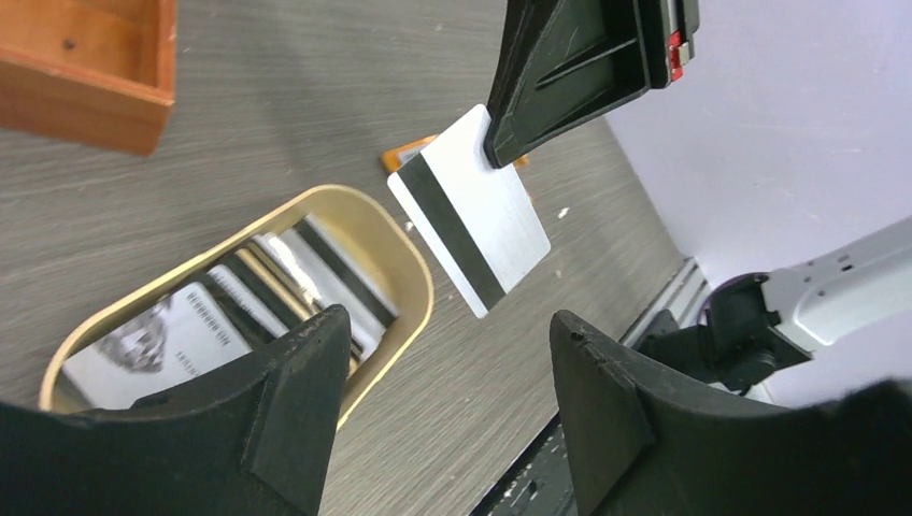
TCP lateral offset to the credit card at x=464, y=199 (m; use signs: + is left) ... -0.006
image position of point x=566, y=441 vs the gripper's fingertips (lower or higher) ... lower
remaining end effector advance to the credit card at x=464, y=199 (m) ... 0.063
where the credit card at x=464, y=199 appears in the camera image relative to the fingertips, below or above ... above
